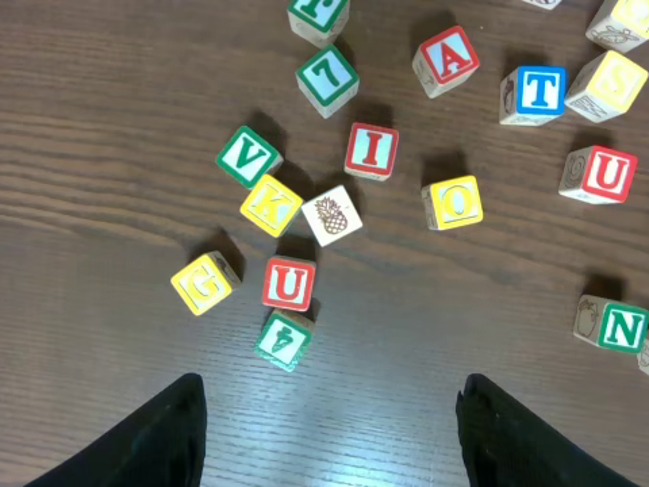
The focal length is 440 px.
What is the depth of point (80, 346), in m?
0.316
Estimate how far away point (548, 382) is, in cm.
31.3
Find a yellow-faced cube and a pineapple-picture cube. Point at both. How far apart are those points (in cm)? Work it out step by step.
Yellow-faced cube: at (450, 196), depth ≈ 27.7 cm
Pineapple-picture cube: at (330, 210), depth ≈ 27.8 cm
Difference in the image plane ≈ 7.6 cm
Depth difference = 27.8 − 27.7 = 0.1 cm
Total distance = √(difference in the image plane² + depth difference²) = √(7.6² + 0.1²) = 7.6 cm
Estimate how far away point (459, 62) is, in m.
0.273
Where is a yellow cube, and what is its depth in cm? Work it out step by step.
Location: (207, 279)
Edges: (192, 263), (219, 300)
Apparent span = √((219 − 192)² + (300 − 263)²) = 46 px
True span ≈ 2.9 cm
Distance from the camera = focal length × true span / apparent span = 440 × 2.9 / 46 = 27.7 cm
